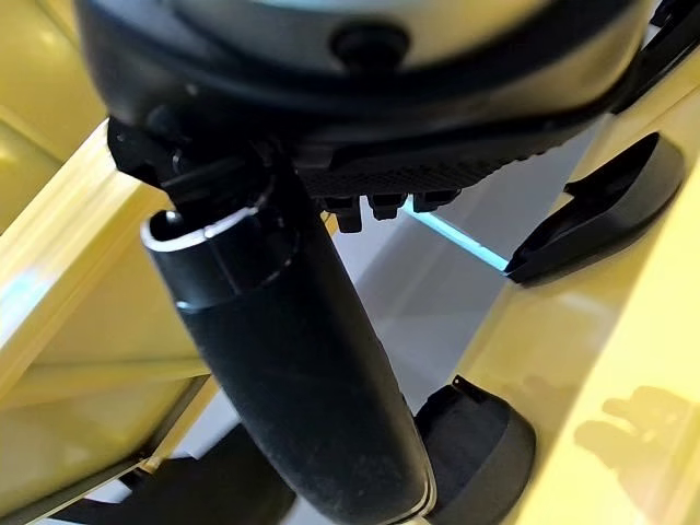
Q1. What's the depth to the point at <343, 491>?
A1. 6.6 centimeters

Q2. I want to know how far the point at <497, 96> is from the camera.
A2. 5.0 centimeters

Q3. Estimate the distance from the camera to the point at <664, 170>.
A3. 31.8 centimeters

Q4. i need the depth for the point at <244, 48>
A4. 4.1 centimeters

Q5. The point at <311, 178> — depth?
A5. 6.3 centimeters

